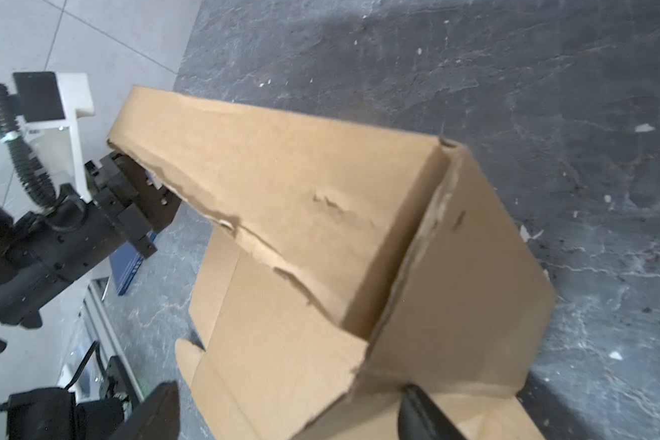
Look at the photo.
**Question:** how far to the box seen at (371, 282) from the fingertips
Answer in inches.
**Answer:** roughly 1.7 in

